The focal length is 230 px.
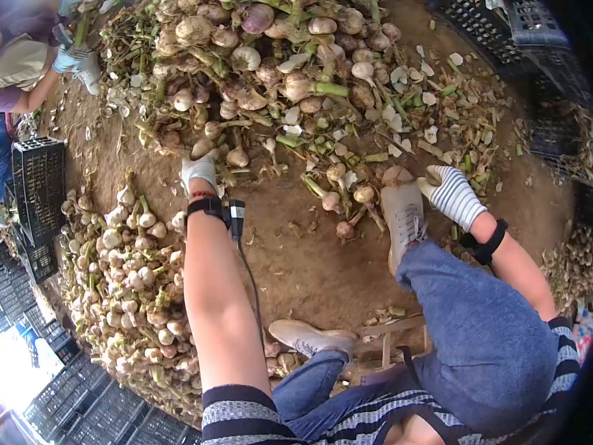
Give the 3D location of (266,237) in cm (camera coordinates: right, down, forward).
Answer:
(-7.0, 3.6, 53.2)

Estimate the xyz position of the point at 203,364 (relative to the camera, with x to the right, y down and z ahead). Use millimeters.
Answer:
(-102, 168, 210)

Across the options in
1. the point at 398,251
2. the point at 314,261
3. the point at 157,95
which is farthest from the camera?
the point at 314,261

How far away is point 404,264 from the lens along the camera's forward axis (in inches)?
14.71

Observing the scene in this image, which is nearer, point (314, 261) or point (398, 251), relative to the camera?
point (398, 251)

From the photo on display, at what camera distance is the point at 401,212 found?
0.423 meters

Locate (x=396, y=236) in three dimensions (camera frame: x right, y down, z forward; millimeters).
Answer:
(204, 28, 428)

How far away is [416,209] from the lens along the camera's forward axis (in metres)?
0.417

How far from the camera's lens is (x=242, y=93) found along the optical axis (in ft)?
1.237

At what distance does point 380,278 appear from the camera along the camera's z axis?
53.0 cm

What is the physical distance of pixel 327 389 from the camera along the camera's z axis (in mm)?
417

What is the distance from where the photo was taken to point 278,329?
22.86 inches

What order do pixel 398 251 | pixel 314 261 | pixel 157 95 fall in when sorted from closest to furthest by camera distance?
pixel 157 95
pixel 398 251
pixel 314 261

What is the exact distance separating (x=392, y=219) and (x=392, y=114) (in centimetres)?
20.9

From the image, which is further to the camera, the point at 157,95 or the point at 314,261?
the point at 314,261

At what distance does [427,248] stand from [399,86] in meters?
0.326

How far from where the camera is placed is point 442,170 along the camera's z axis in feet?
1.001

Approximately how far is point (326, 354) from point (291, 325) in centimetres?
12.8

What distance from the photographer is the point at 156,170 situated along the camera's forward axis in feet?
1.683

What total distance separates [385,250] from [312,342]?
301 mm

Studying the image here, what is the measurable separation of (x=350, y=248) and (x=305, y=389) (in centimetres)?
33.5

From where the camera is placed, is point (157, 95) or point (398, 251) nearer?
point (157, 95)

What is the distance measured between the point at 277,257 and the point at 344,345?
0.310 metres
